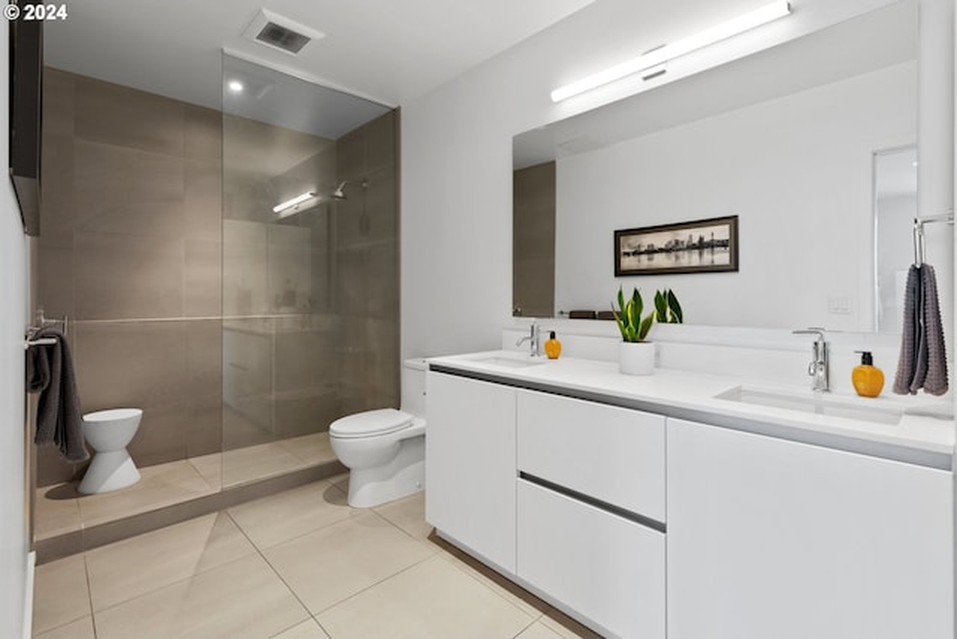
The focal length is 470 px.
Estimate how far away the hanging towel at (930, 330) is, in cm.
117.6
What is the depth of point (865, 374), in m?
1.382
